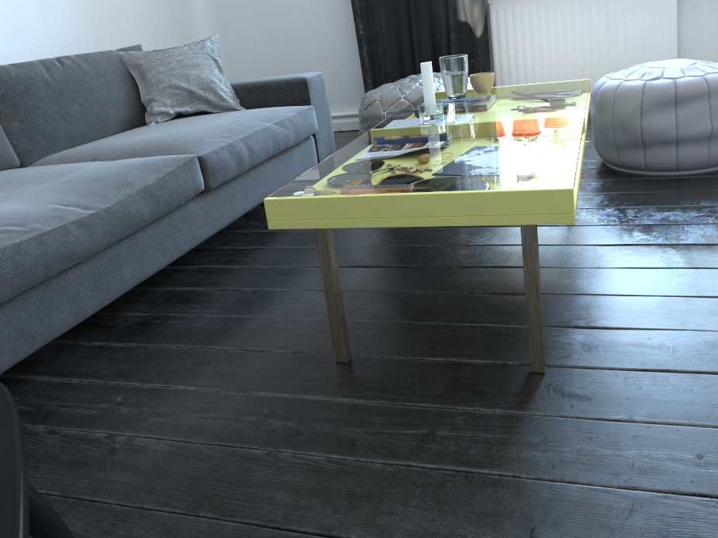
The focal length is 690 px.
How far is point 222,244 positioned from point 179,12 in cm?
219

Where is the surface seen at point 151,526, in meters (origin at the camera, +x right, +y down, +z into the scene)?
(-0.33, 0.41, 1.14)

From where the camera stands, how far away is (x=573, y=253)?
1961 millimetres

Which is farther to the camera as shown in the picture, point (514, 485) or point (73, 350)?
point (73, 350)

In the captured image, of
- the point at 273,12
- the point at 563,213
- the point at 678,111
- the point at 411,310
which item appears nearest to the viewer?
the point at 563,213

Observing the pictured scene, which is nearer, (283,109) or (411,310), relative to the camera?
(411,310)

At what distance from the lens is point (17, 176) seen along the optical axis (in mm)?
2070

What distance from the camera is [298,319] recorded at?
1.78m

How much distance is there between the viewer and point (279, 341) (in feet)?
5.52

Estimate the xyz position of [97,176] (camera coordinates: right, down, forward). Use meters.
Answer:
(-0.74, -0.26, 1.95)

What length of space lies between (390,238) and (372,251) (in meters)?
0.12

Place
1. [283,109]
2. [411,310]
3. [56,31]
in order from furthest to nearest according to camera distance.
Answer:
[56,31] > [283,109] > [411,310]

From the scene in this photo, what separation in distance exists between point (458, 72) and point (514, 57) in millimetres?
1796

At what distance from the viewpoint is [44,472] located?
1.31 metres

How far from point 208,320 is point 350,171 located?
24.1 feet

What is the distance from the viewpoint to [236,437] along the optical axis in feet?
4.39

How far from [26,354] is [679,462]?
1.35m

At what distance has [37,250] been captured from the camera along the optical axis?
1.56 m

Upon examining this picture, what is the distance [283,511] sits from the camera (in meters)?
1.13

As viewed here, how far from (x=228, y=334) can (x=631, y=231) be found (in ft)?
4.00

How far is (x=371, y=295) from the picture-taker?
6.12ft

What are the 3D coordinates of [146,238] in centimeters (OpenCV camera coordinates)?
(-61, -9, 197)

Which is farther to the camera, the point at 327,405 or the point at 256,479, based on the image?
the point at 327,405
